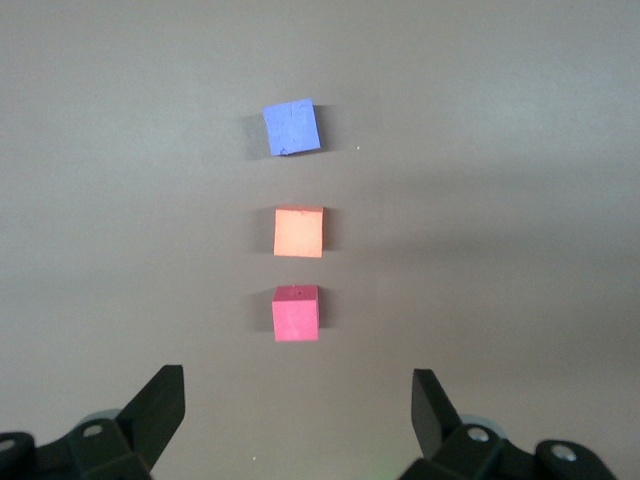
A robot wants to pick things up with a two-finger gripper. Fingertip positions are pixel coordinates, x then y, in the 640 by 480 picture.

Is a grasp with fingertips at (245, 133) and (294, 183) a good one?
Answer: No

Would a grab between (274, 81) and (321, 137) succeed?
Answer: No

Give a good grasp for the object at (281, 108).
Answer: [[263, 135], [324, 123]]

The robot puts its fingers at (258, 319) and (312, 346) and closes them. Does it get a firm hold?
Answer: No

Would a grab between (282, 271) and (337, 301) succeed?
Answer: No

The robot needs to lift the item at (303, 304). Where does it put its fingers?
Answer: [[269, 311], [324, 310]]

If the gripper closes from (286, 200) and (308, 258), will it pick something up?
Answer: Yes

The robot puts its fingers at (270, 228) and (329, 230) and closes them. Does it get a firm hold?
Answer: Yes

